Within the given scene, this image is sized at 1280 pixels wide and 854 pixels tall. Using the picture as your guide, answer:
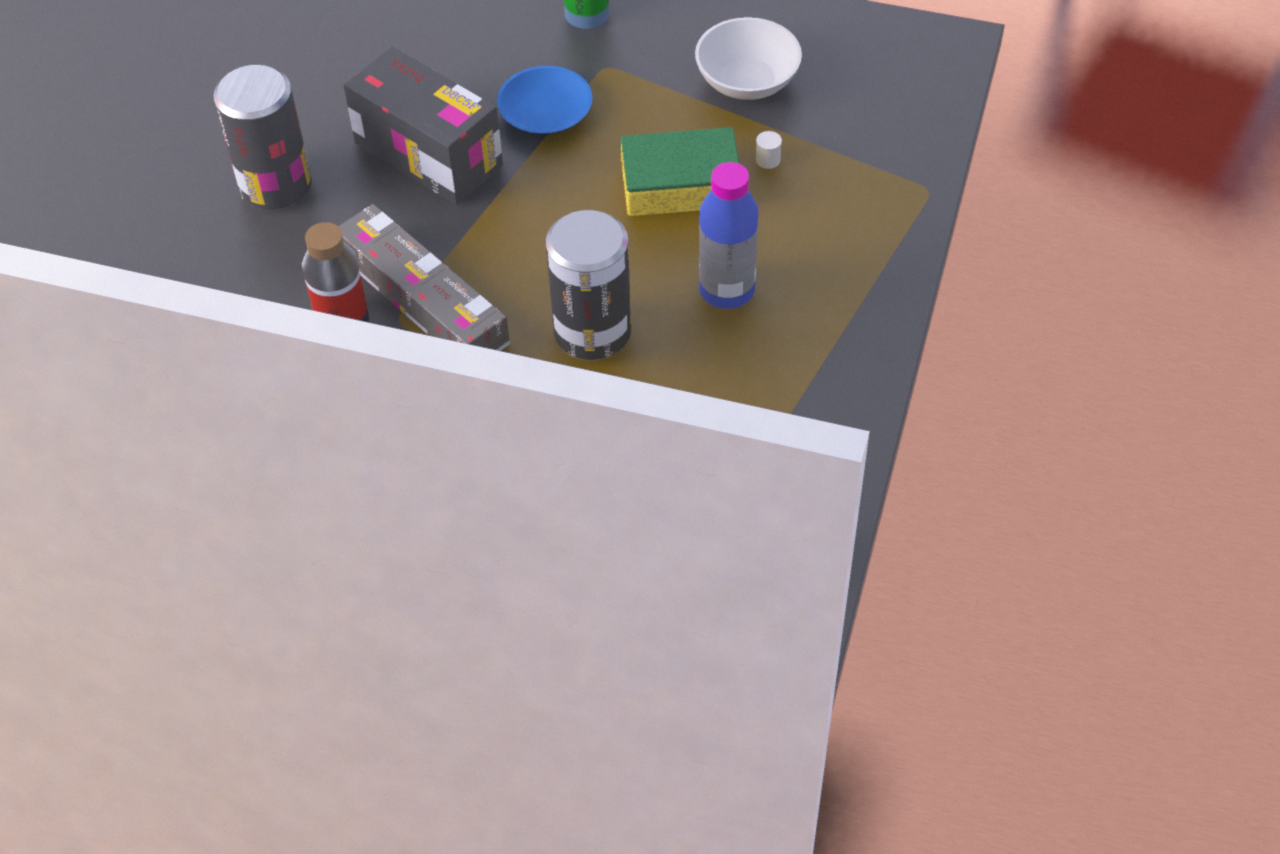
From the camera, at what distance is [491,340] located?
158.1 cm

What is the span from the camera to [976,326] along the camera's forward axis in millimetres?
2647

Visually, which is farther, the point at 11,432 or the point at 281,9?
the point at 281,9

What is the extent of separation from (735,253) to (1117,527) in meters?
1.066

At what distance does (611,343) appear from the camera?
5.176 feet

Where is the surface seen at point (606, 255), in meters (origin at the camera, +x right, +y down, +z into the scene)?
(-0.027, -0.136, 1.501)

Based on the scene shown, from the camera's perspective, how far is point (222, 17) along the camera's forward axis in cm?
185.6

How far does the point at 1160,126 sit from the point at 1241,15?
0.974 ft

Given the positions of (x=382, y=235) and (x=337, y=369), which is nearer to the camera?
(x=337, y=369)

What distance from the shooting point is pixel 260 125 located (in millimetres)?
1613

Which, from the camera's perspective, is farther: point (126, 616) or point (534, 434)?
point (126, 616)

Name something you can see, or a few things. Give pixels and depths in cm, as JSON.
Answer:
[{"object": "bowl", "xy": [748, 57], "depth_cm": 180.2}, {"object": "cap", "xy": [768, 149], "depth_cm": 170.1}]

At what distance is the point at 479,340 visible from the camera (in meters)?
1.568

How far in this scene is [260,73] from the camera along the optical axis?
1632 millimetres

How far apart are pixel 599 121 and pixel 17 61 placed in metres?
0.571

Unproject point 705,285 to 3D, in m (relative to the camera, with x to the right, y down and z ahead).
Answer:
(0.056, -0.121, 1.614)

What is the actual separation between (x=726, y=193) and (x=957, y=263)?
4.120ft

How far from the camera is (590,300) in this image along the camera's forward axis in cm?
152.5
